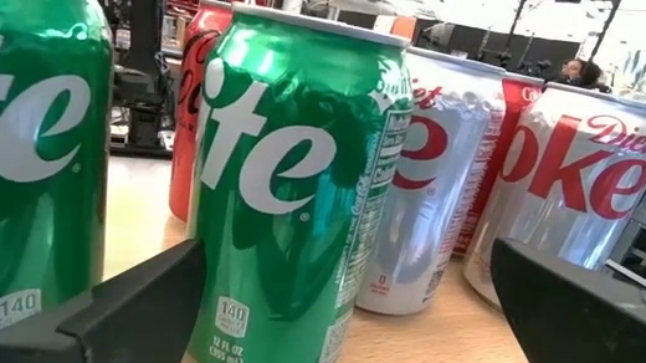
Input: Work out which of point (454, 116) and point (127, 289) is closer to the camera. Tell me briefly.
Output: Looks like point (127, 289).
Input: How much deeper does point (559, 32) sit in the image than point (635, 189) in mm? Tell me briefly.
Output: About 3869 millimeters.
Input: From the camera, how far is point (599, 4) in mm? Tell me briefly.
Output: Maybe 3825 millimeters.
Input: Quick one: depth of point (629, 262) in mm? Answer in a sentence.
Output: It's 2871 millimeters away.
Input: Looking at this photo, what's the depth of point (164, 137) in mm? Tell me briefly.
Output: Around 768 millimeters.
